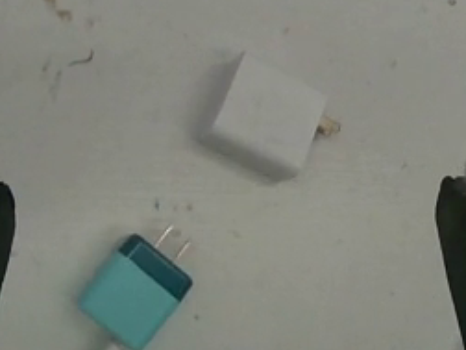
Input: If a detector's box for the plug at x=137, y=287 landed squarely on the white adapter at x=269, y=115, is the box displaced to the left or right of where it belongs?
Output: right
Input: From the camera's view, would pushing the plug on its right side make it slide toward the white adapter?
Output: no
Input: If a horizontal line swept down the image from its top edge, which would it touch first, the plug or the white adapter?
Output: the white adapter
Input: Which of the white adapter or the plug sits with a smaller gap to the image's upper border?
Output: the white adapter
